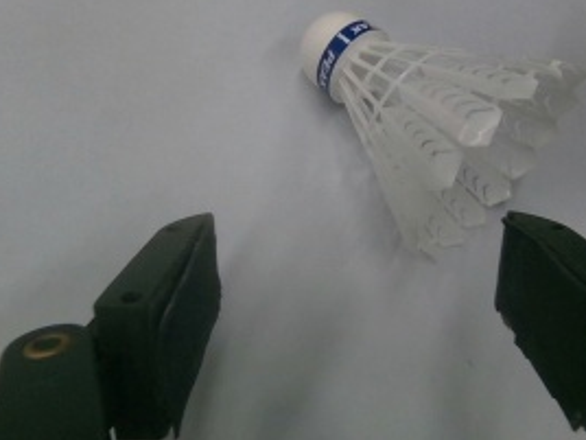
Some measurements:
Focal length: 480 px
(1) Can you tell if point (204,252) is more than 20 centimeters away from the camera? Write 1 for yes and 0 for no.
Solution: 0
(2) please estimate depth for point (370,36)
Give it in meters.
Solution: 0.141 meters
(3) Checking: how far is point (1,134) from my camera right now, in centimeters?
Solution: 13.2 centimeters
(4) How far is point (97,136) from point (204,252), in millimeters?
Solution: 69 millimeters
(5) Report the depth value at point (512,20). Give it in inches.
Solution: 7.9 inches
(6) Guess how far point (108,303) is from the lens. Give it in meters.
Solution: 0.069 meters
